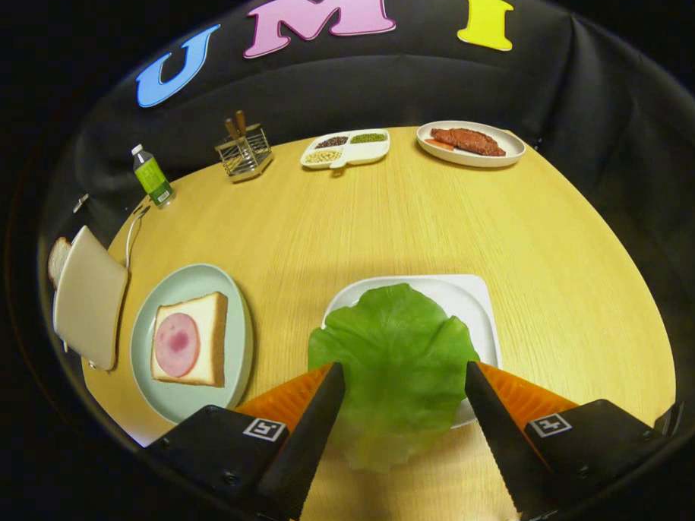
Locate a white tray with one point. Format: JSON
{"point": [465, 295]}
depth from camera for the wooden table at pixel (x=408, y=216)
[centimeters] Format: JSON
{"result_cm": 28.2}
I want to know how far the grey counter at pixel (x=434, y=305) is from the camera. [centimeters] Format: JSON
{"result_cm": null}
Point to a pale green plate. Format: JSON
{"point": [233, 292]}
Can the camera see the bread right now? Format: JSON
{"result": true}
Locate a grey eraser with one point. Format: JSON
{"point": null}
